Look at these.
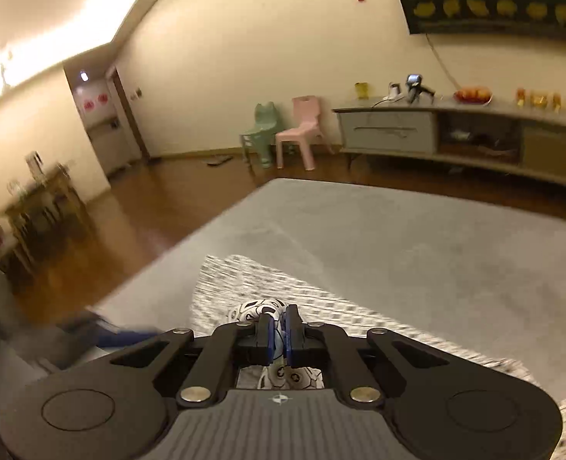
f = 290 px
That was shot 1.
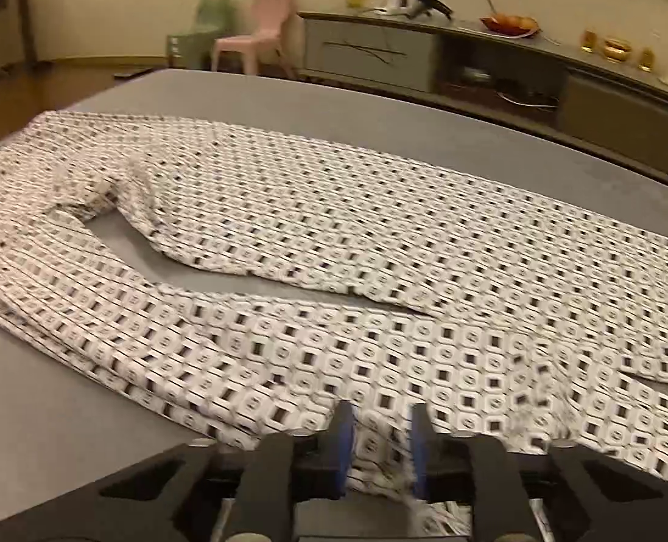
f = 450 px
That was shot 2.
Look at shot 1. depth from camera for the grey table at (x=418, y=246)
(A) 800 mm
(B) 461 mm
(B) 461 mm
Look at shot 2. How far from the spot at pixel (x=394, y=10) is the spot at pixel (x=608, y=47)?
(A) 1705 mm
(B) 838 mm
(B) 838 mm
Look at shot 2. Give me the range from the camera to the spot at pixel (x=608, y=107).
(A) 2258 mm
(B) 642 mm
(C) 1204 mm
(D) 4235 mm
(C) 1204 mm
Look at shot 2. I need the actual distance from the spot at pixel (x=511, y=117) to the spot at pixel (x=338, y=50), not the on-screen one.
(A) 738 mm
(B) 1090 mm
(A) 738 mm
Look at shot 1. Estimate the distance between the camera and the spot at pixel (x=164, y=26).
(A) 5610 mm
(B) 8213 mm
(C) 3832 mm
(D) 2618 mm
(D) 2618 mm
